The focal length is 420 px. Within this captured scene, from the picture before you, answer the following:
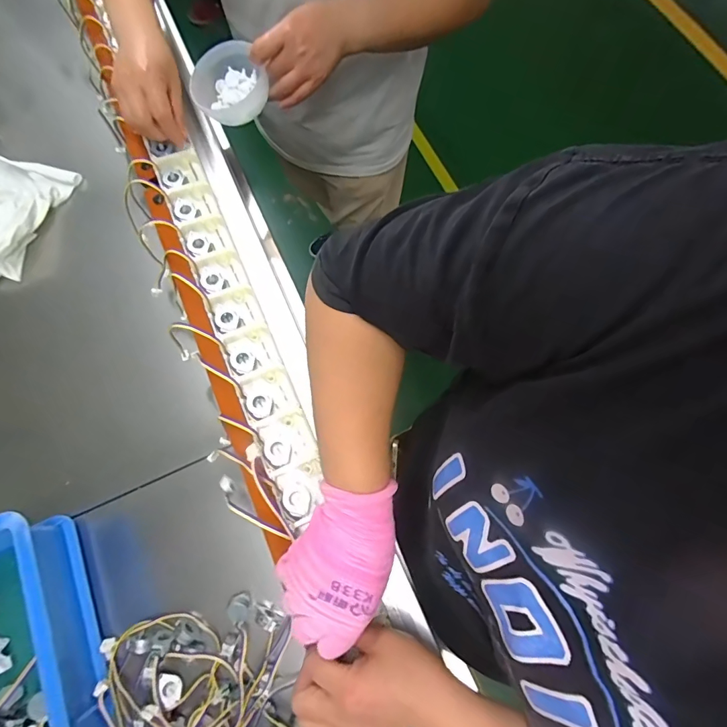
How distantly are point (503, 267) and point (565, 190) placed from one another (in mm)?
41

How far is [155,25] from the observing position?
48.1 cm

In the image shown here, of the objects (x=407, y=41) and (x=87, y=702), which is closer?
(x=87, y=702)

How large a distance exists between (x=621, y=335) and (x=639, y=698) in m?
0.174

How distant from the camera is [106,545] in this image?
1.775ft

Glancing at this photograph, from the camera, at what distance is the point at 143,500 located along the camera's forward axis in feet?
2.016

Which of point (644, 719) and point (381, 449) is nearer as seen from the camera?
point (644, 719)

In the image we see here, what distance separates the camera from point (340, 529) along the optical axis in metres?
0.319

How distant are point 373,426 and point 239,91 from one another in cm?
46.6

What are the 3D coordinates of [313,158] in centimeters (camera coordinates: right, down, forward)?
(-9.6, -39.2, 80.6)

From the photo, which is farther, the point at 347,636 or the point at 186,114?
the point at 186,114

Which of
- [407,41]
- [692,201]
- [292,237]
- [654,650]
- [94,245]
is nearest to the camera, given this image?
[692,201]

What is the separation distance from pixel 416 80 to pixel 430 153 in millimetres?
1017

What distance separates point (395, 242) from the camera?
0.263 meters

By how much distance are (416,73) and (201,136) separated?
363 millimetres

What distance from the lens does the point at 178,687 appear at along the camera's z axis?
462 mm

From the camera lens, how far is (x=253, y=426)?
407 millimetres

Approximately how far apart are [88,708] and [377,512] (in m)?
0.386

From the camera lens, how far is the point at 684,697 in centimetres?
18.4

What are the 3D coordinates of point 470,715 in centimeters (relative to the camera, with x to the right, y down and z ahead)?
(7.6, 25.1, 30.1)

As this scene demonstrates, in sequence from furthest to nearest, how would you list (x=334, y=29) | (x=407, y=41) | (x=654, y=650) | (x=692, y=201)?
(x=407, y=41)
(x=334, y=29)
(x=654, y=650)
(x=692, y=201)

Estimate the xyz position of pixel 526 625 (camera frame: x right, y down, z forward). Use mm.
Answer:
(93, 150, 241)

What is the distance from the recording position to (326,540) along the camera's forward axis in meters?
0.315
